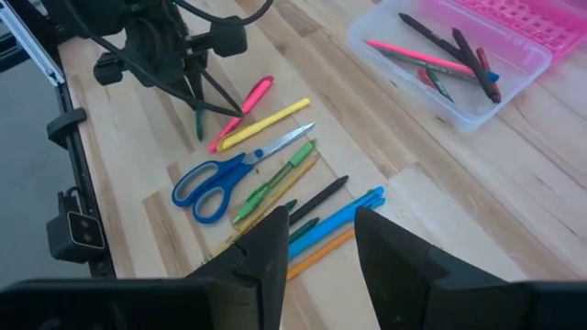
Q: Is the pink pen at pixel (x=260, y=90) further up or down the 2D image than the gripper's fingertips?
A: Up.
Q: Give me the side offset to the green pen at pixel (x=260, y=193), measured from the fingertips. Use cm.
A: Left by 5.1 cm.
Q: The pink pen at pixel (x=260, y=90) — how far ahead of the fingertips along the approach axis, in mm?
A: 332 mm.
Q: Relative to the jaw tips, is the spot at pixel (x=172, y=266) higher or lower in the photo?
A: Lower.
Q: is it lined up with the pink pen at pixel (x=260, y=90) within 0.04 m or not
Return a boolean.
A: False
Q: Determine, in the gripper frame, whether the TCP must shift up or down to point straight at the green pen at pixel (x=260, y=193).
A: Down.
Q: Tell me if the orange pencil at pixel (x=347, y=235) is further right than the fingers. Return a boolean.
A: True
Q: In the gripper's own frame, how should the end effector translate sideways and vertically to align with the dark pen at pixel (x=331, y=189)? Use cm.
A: Right by 3.1 cm and down by 8.7 cm.
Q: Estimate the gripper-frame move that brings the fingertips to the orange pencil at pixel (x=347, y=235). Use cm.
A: Right by 4.5 cm, down by 12.2 cm and forward by 17.6 cm.
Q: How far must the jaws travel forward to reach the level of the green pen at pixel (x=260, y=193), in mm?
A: 220 mm.
